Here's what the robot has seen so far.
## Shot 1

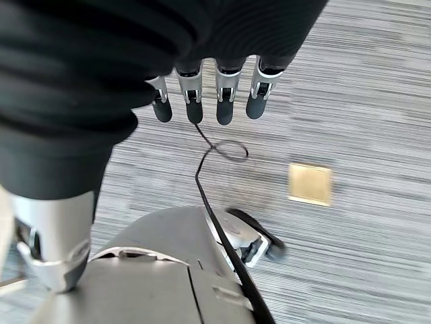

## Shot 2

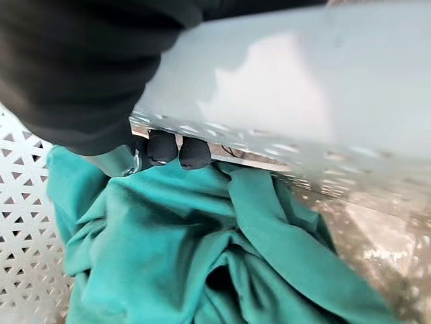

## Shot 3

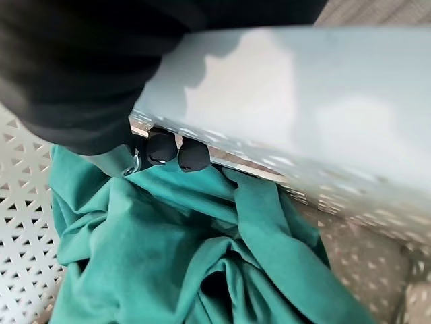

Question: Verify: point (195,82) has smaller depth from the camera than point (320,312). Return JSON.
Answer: {"value": true}

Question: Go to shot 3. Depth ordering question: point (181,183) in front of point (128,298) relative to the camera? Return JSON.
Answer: {"value": false}

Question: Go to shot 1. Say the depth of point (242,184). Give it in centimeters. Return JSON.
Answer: {"value_cm": 58.6}

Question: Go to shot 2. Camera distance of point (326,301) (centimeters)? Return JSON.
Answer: {"value_cm": 9.2}

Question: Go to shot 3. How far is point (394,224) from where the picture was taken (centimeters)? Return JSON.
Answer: {"value_cm": 9.4}

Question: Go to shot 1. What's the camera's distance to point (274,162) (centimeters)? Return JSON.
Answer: {"value_cm": 58.9}

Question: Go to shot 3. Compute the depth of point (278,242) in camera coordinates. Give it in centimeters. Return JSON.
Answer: {"value_cm": 10.5}

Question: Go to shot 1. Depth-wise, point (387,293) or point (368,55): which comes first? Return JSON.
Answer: {"value": "point (387,293)"}

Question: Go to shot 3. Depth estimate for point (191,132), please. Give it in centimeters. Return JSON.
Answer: {"value_cm": 8.3}

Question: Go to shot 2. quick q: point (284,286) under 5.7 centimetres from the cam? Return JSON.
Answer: {"value": false}

